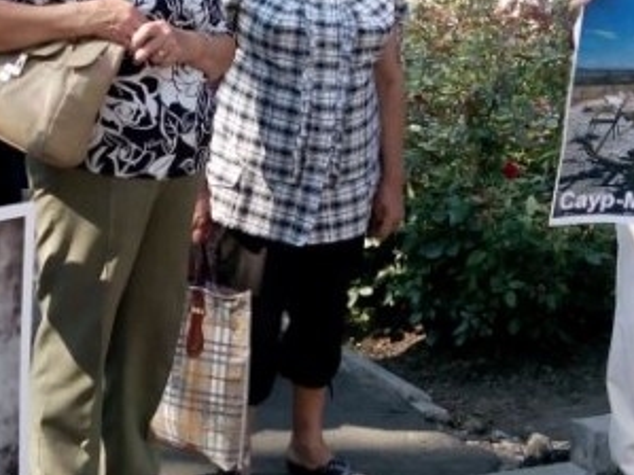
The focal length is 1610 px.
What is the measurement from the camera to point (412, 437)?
5.32 metres

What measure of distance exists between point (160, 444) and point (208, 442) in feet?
1.36

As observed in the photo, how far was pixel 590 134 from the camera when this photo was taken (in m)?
4.42

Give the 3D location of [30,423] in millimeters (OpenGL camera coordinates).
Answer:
(-673, -442, -3790)

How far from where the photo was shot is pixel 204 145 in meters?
3.98

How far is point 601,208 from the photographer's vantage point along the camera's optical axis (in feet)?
14.6

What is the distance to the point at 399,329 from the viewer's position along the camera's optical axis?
252 inches

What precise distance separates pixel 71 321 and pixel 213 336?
2.07 feet

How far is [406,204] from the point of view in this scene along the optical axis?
5956mm

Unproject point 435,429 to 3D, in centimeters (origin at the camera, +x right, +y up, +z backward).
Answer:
(38, -62, -543)

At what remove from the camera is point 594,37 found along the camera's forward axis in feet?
14.3

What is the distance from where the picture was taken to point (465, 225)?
5.87 meters

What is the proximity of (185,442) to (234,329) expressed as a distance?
0.38 meters

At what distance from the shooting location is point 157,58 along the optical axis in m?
3.67

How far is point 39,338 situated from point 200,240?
0.72 meters

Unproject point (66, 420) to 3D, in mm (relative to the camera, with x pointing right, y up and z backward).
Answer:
(-613, -454, -3958)

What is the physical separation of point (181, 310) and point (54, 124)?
2.39 feet

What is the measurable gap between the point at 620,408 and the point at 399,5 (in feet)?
4.24

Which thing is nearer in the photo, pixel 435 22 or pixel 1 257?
pixel 1 257
